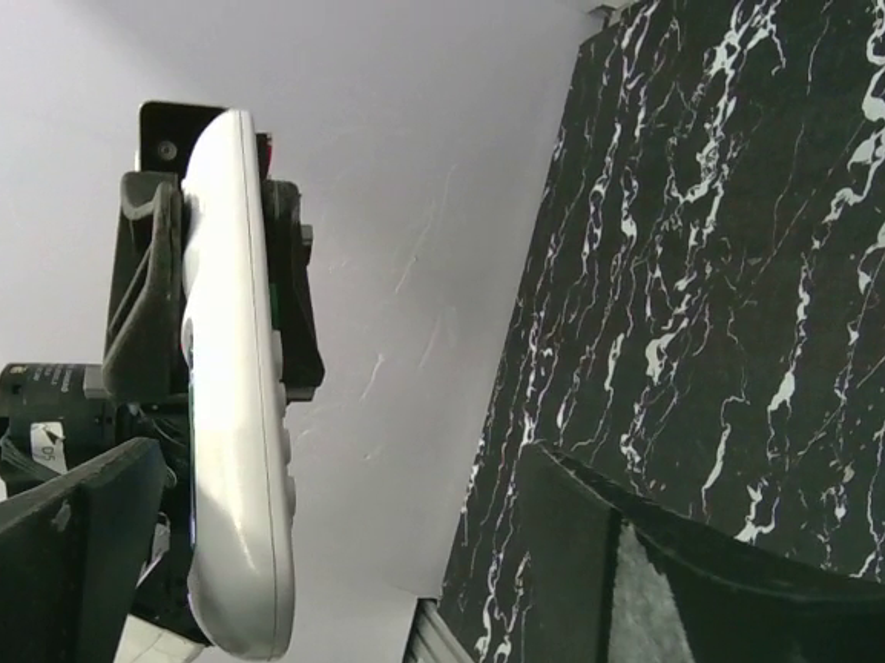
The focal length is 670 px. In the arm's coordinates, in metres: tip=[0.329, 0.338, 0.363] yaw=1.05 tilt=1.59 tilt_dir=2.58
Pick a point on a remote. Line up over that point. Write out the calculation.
Remote: pixel (232, 445)
Spot straight below the gripper: (335, 453)
Gap right in the image ≈ 0.006 m (as if seen from straight overhead; perspective puts the point's pixel left of the landing spot)
Gap up in the image ≈ -0.009 m
Image right, in the arm's axes = (cos(yaw), sin(yaw)) = (cos(1.05), sin(1.05)) = (0.498, 0.867)
Image up, in the arm's axes = (-sin(yaw), cos(yaw)) = (-0.867, 0.498)
Move = gap right · image right + gap up · image up = 0.006 · (0.498, 0.867) + (-0.009) · (-0.867, 0.498) = (0.011, 0.001) m
Goal = tip + move = (0.329, 0.338) + (0.011, 0.001) = (0.340, 0.339) m
Distance to move = √(0.011² + 0.001²) = 0.011 m
Lined up to begin with (within 0.02 m)? 0.011 < 0.02, so yes
